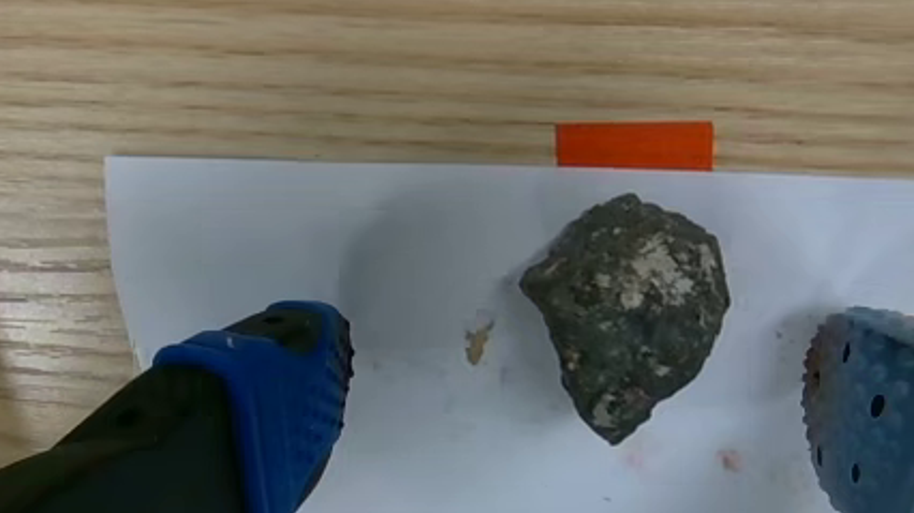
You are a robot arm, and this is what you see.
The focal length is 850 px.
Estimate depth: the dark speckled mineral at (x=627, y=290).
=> It's about 0.103 metres away.
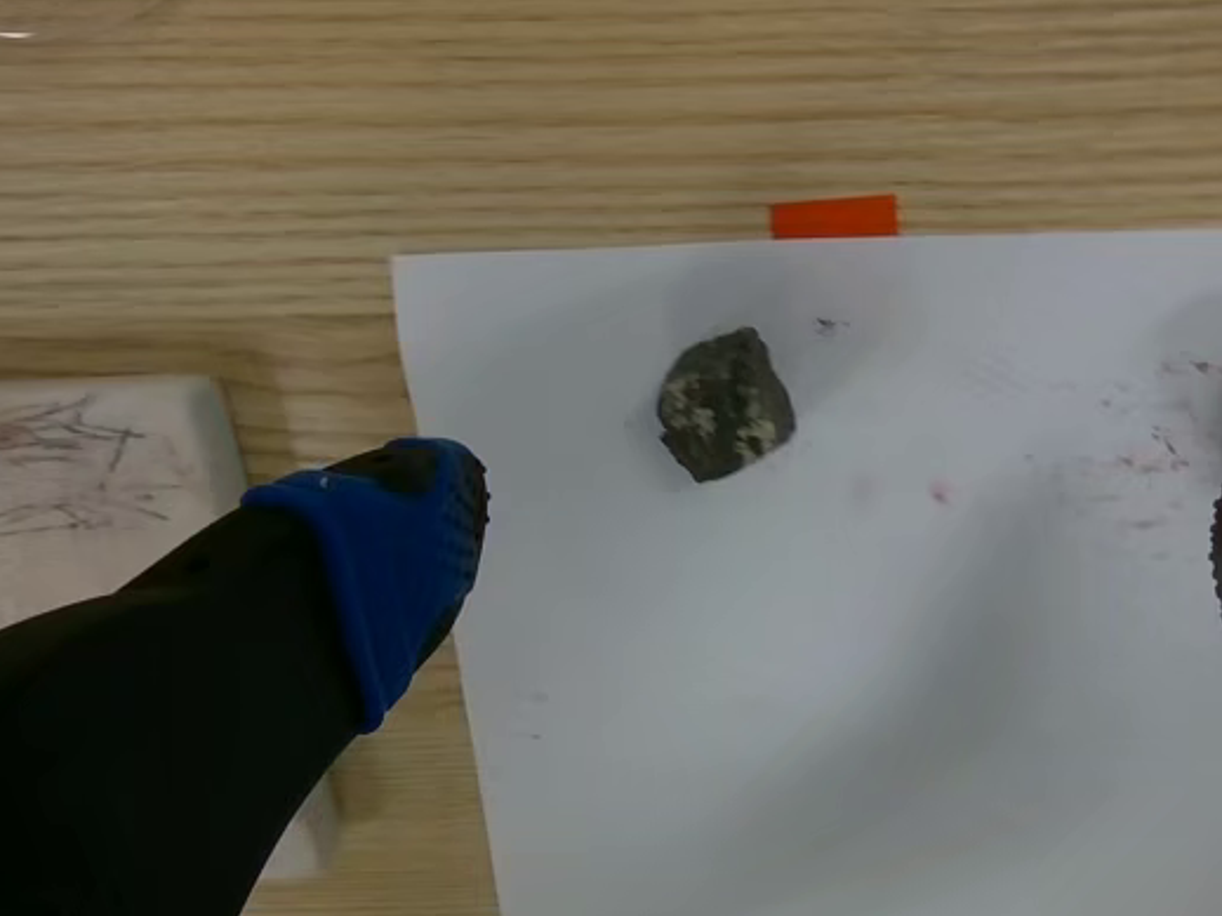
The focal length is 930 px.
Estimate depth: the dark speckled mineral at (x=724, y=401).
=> It's about 0.138 metres away.
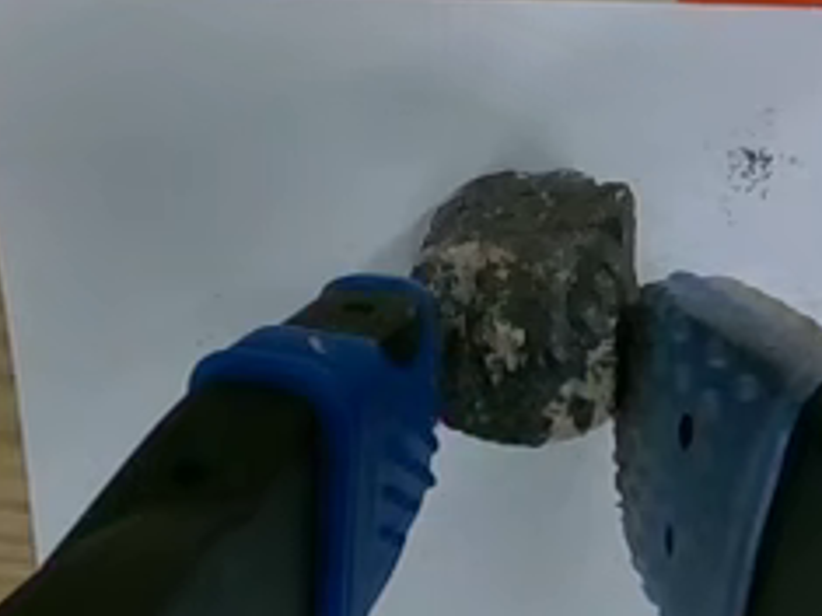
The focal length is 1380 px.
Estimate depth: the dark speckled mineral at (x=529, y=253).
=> It's about 0.133 metres away.
